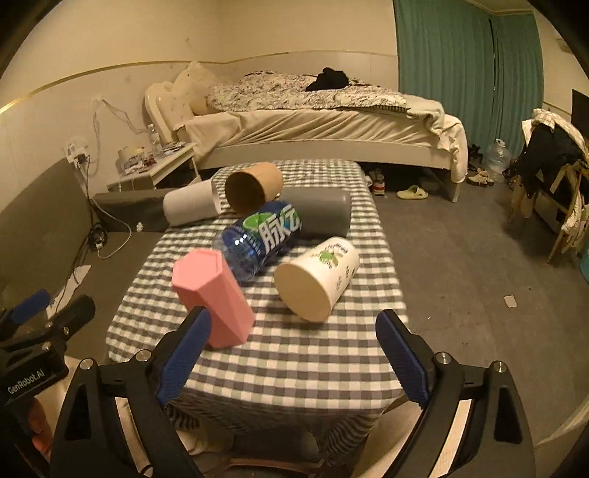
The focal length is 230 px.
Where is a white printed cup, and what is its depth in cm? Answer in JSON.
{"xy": [316, 277], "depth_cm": 19.7}
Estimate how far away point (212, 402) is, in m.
0.181
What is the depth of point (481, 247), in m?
0.974
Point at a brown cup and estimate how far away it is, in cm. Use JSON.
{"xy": [252, 187], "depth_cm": 41.6}
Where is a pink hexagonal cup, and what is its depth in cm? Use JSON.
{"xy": [212, 298], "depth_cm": 17.5}
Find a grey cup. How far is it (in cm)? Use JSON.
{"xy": [316, 211], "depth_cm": 30.7}
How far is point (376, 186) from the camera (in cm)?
142.0
